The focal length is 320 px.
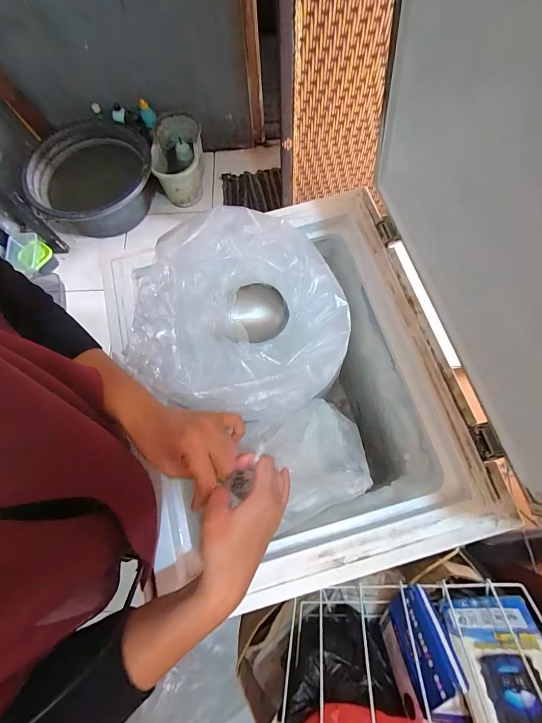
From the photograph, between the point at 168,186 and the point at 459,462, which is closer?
the point at 459,462

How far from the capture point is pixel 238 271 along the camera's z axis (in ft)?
1.444

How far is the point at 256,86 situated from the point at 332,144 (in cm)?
72.3

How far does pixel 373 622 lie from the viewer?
0.483 metres

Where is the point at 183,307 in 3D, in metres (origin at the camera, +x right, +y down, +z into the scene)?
(-0.111, -0.068, 0.410)

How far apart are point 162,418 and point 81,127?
5.798ft

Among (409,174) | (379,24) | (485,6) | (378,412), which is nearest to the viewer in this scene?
(485,6)

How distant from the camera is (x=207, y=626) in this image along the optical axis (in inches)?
10.64

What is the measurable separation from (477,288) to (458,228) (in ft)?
0.436

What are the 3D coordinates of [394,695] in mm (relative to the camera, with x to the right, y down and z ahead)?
(151, 411, 399)

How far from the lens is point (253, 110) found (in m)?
1.547

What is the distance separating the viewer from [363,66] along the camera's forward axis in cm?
84.3

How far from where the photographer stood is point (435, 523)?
1.304ft

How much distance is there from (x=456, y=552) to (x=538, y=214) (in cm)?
52.0

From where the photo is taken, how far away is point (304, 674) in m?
0.395

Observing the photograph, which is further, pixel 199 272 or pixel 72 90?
pixel 72 90

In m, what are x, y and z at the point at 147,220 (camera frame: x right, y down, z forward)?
(-0.608, -0.694, 1.598)

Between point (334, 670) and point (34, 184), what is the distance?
1.824m

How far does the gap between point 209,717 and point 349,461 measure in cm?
85.2

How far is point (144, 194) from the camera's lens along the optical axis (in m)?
1.436

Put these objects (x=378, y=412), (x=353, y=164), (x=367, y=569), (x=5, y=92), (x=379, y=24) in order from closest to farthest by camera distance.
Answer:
1. (x=367, y=569)
2. (x=378, y=412)
3. (x=379, y=24)
4. (x=353, y=164)
5. (x=5, y=92)

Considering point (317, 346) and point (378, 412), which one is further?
point (378, 412)

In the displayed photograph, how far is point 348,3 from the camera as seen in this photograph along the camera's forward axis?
2.432ft
